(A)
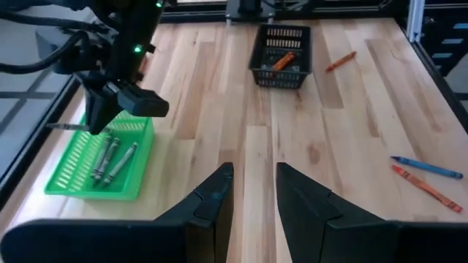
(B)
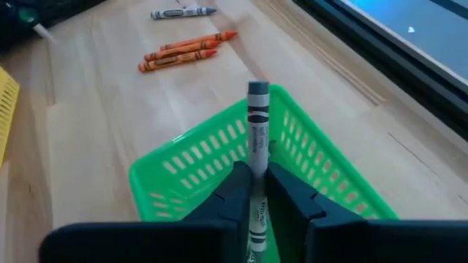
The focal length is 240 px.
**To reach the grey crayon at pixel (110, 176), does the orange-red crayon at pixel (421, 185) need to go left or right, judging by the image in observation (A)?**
left

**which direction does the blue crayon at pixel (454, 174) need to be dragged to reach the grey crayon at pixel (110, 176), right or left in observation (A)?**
left

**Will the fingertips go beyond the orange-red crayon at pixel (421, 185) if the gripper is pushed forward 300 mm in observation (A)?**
yes

